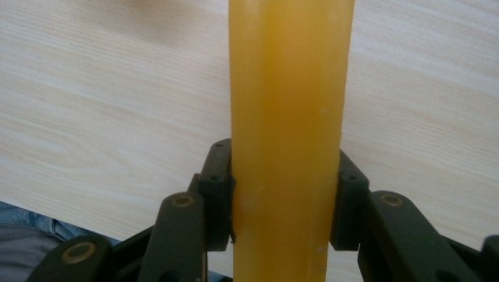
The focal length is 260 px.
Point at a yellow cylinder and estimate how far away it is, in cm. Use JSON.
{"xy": [290, 33], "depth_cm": 6.2}
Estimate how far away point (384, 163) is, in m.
0.178
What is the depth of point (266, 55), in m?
0.065
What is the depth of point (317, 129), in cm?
6.9
